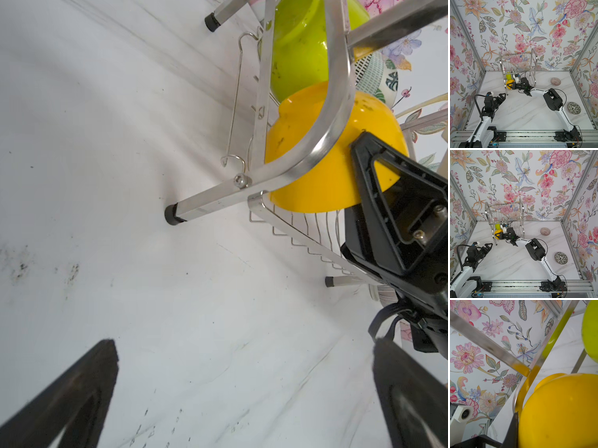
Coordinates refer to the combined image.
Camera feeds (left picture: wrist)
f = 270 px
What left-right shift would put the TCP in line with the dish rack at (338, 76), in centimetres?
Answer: It comes to 5.3 centimetres to the right.
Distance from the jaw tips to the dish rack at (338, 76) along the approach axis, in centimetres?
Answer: 10.0 centimetres along the approach axis.
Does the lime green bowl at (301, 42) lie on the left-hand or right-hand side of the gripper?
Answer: Going by the photo, right.
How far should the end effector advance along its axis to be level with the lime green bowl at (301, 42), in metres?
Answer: Close to 0.205 metres.
